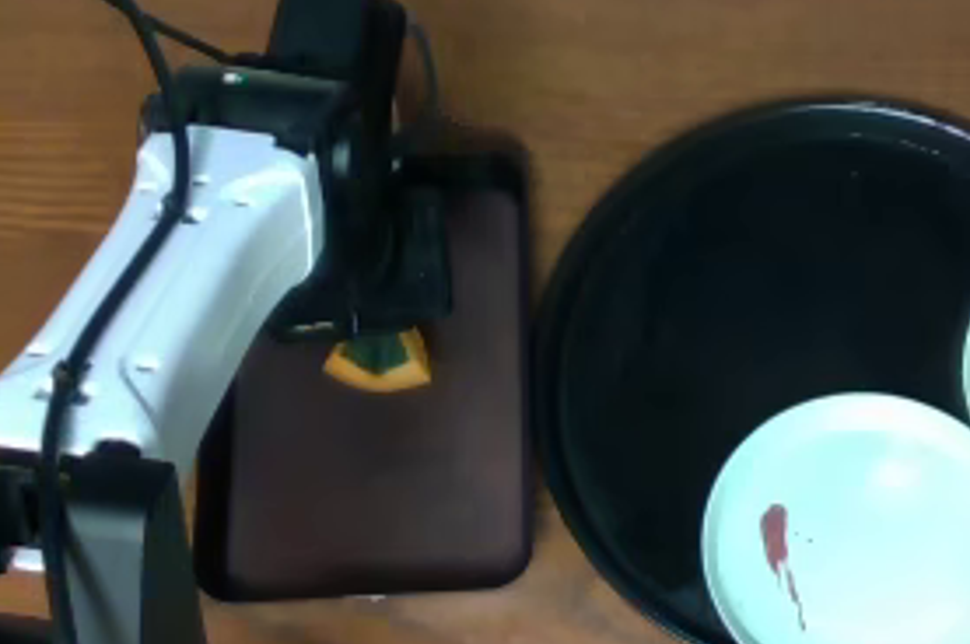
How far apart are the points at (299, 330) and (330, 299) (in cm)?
4.2
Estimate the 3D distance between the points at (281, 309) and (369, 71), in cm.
14.5
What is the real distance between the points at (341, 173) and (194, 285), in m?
0.112
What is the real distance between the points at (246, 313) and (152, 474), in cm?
12.8
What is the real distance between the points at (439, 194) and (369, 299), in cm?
6.5
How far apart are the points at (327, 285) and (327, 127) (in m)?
0.144
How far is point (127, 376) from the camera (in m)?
0.499
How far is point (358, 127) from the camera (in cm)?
64.5
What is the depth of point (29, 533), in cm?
49.1
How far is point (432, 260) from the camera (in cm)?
80.1
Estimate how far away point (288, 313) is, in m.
0.798
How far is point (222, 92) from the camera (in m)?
0.631
